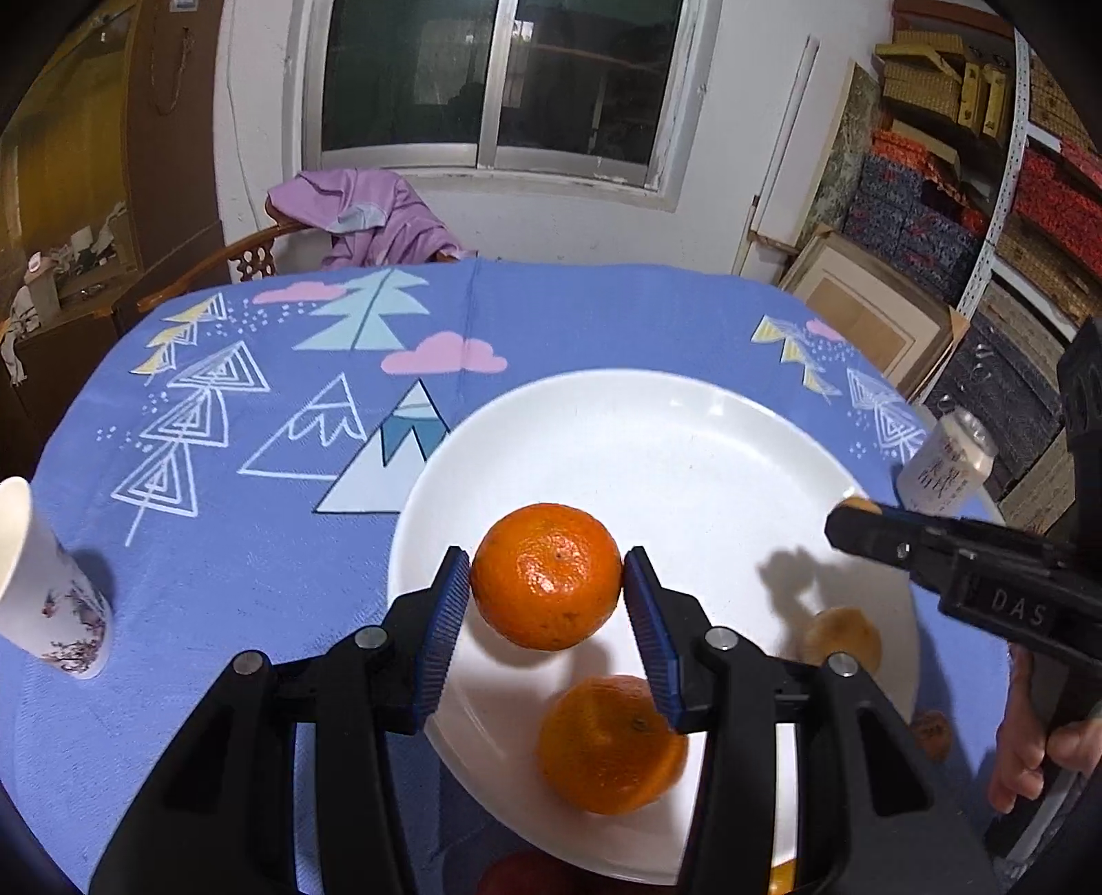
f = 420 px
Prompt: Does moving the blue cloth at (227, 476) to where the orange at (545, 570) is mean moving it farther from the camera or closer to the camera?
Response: Closer

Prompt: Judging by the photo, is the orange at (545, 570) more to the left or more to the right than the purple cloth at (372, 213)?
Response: Right

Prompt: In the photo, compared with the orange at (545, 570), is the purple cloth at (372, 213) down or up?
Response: Up

